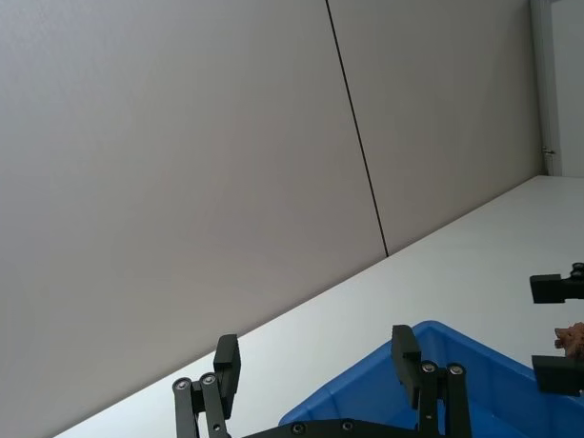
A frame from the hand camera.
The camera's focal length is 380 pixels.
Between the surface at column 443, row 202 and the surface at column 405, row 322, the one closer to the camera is the surface at column 405, row 322.
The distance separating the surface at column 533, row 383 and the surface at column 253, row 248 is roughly 35.2 cm.
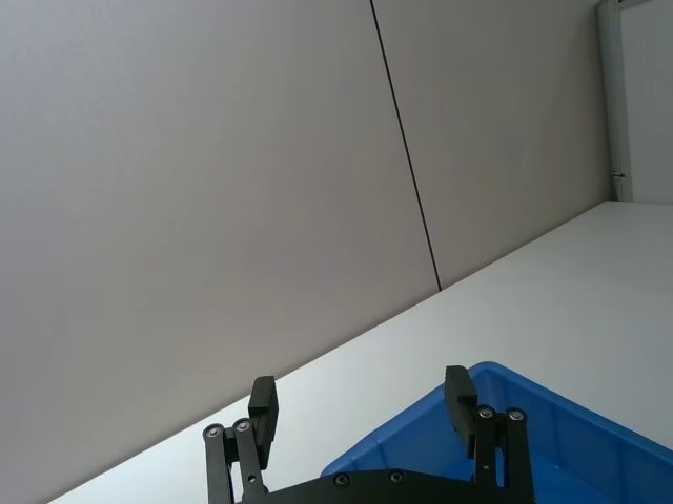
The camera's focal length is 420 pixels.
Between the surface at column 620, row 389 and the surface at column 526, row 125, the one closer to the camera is the surface at column 620, row 389.
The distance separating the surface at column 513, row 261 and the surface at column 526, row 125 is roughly 22.0 cm.
